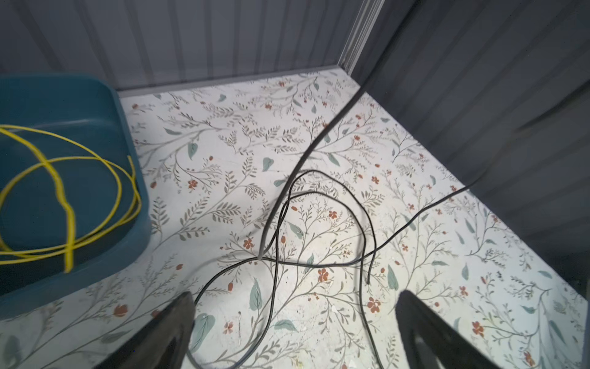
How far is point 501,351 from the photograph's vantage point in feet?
0.94

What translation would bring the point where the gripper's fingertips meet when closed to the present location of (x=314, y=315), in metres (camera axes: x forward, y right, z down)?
(0.153, 0.023, 0.095)

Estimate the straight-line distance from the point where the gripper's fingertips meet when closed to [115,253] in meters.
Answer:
0.17

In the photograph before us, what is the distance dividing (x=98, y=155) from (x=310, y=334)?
342 mm

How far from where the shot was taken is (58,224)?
0.22m

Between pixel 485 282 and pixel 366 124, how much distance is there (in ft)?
1.17

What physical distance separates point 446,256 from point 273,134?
361 millimetres

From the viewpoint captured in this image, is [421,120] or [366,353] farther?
[421,120]

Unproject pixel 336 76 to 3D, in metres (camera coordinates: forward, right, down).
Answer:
(0.580, 0.116, -0.283)

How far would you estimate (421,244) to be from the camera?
347 mm

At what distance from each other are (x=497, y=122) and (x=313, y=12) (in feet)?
1.52

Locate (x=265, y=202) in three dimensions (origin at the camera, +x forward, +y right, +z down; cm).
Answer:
(31.1, -4.4, 2.5)

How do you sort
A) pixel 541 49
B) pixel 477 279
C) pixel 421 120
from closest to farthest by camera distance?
pixel 477 279, pixel 541 49, pixel 421 120

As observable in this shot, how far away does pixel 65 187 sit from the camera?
244 mm

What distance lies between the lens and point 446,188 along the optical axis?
0.45 meters

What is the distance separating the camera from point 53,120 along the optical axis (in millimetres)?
272

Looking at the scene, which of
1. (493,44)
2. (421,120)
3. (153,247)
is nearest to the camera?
(153,247)

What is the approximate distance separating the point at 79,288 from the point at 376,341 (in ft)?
1.04

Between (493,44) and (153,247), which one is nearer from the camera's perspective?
(153,247)

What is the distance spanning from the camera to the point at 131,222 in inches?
9.54

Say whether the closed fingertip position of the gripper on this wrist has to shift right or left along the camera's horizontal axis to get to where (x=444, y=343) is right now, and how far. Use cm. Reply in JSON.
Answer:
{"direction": "right", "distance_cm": 4.8}

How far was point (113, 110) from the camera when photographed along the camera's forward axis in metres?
0.28

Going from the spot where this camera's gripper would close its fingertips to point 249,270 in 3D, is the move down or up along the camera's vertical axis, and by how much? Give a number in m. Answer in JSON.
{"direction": "down", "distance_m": 0.047}

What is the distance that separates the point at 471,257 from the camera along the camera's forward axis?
36.1cm

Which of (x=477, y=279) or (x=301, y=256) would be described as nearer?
(x=301, y=256)

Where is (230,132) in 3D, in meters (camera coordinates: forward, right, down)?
(0.365, -0.115, -0.085)

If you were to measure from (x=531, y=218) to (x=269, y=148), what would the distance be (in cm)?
57.7
